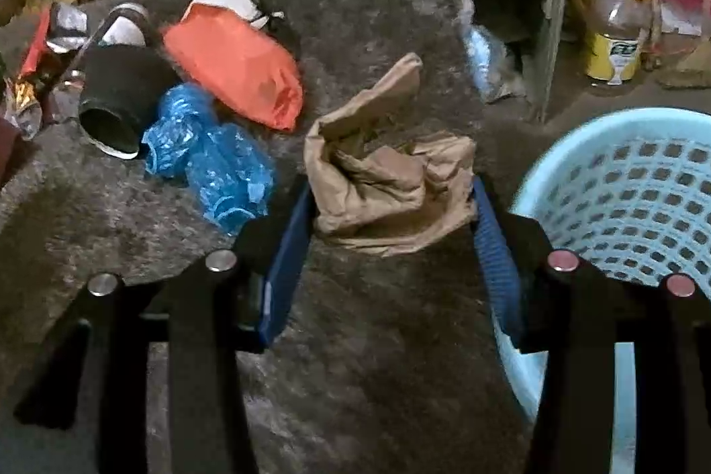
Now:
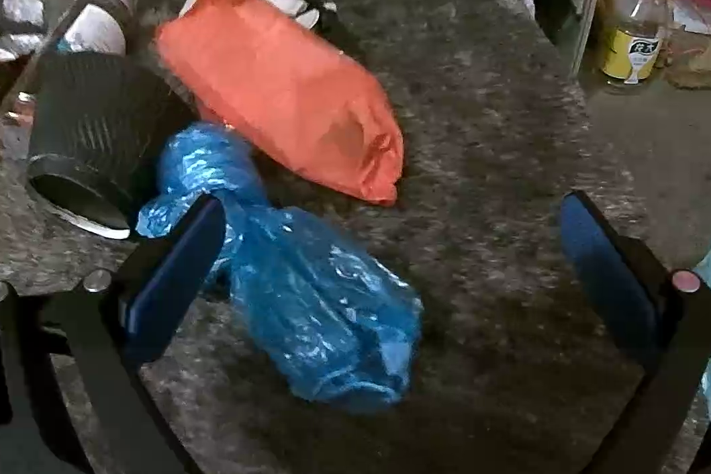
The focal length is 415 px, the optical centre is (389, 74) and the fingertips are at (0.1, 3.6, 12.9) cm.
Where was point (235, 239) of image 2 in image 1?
[193, 138]
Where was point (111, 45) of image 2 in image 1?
[135, 42]
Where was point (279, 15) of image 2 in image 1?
[240, 20]
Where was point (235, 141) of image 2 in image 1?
[203, 92]
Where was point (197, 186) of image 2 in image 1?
[177, 113]
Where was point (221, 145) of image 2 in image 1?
[194, 92]
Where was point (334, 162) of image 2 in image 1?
[260, 106]
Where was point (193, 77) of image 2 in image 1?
[186, 61]
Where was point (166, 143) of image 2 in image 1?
[164, 93]
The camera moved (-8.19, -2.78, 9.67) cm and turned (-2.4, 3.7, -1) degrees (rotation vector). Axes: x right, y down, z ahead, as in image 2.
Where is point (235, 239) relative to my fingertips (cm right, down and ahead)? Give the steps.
In image 1: (193, 138)
Lens distortion: large, but it mostly cancels out here
Without the rotation = (193, 138) rotated by (2.4, -3.7, 1) degrees = (159, 118)
Shift in y = 118 - 239 = -121 px
Pixels from centre = 118 - 74 = 44 px
Depth = (focal length · move down - pixels from centre · move ahead) / shift = (415 · (-2.78) - 44 · 9.67) / (-121) = (-1153.7 - 425.48) / (-121) = -1579.18 / (-121) = 13.1 cm
Right of the camera ≈ -5.5 cm
Down from the camera ≈ 5.9 cm
From the fingertips = (right, down, depth) - fingertips = (-5.5, 5.9, 13.1) - (0.1, 3.6, 12.9) = (-5.6, 2.3, 0.2) cm
Would the fingertips close on that exact spot? no
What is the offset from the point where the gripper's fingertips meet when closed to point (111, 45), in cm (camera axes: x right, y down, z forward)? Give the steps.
In image 1: (135, 42)
Lens distortion: too large to triangulate
Depth by eye ≈ 22.8 cm
Right of the camera ≈ -18.4 cm
Down from the camera ≈ -1.9 cm
From the fingertips = (right, down, depth) - fingertips = (-18.4, -1.9, 22.8) - (0.1, 3.6, 12.9) = (-18.5, -5.5, 9.9) cm
Would the fingertips close on that exact spot? no
